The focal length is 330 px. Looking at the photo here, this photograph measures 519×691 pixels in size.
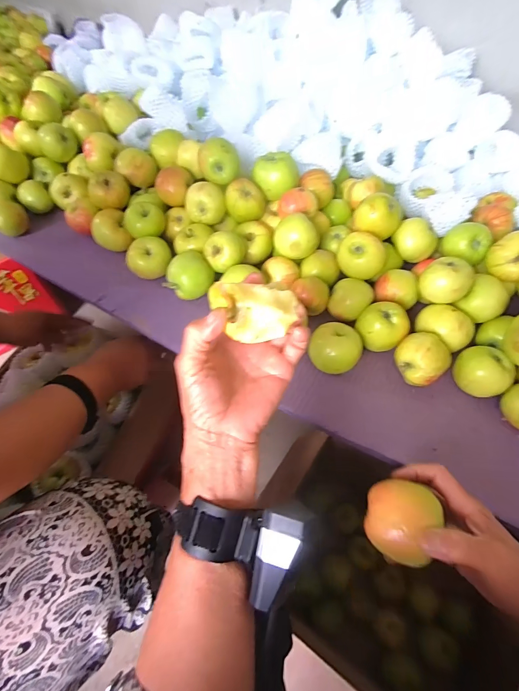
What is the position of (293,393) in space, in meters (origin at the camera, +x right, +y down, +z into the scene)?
(0.044, 0.062, 0.432)

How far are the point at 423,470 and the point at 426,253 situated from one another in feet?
1.077

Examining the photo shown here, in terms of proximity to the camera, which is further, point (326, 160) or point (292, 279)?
point (326, 160)

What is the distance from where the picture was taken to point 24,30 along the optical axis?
98.1cm

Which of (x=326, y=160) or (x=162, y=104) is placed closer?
(x=326, y=160)

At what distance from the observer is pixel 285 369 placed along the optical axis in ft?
0.912

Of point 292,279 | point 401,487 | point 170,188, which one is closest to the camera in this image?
point 401,487

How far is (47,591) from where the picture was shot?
269 millimetres

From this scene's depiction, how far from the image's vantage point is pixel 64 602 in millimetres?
271

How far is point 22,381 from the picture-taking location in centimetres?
54.7

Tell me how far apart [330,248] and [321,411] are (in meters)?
0.248

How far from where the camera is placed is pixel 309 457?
0.568m

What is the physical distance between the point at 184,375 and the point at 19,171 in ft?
1.961

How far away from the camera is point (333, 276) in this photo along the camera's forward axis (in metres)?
0.490

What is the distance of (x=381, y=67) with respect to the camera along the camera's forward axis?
595 mm

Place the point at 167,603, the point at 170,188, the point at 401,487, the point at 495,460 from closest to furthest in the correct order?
the point at 167,603 → the point at 401,487 → the point at 495,460 → the point at 170,188

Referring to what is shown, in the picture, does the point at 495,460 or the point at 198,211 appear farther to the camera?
the point at 198,211

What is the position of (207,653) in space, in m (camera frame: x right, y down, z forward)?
(-0.033, 0.196, 0.212)

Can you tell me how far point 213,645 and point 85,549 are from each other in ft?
0.467

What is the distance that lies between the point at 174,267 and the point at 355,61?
20.53 inches

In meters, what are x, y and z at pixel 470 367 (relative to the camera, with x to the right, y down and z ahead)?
(0.263, 0.028, 0.415)

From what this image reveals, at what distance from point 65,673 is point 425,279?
0.554 m

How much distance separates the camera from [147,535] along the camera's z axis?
0.342 m
